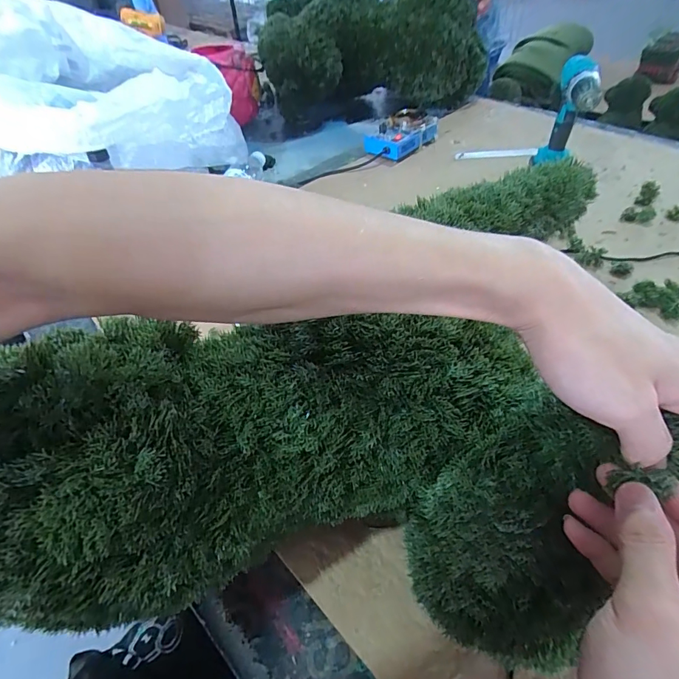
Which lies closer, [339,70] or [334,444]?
[334,444]

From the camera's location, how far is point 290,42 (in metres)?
0.960

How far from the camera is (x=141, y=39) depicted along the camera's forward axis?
88.9 centimetres

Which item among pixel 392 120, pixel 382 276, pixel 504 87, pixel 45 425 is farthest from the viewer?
pixel 504 87

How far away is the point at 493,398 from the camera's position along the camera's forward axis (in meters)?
0.300

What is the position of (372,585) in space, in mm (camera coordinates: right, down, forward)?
(29, 218, 378)

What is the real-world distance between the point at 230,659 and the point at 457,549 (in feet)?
0.744

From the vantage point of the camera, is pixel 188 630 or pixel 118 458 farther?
pixel 188 630

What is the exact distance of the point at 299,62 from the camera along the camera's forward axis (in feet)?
3.195

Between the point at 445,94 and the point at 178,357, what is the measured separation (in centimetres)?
106.2

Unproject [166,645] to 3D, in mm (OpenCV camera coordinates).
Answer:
(-181, 321, 447)

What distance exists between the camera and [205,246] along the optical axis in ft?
0.605

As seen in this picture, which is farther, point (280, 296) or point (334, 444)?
point (334, 444)

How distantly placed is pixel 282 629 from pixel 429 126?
3.108 feet

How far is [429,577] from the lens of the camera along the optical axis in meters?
0.280

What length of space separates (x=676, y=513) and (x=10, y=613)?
14.62 inches

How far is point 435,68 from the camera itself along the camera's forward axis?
100.2cm

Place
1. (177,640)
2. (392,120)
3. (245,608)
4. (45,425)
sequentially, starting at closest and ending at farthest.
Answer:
1. (45,425)
2. (245,608)
3. (177,640)
4. (392,120)

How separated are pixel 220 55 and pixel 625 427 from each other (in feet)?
3.809

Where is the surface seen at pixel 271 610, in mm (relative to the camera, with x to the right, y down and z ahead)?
(-60, 239, 375)

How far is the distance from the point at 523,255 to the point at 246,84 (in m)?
1.044

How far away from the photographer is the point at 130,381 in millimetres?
255

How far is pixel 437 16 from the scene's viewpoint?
941mm
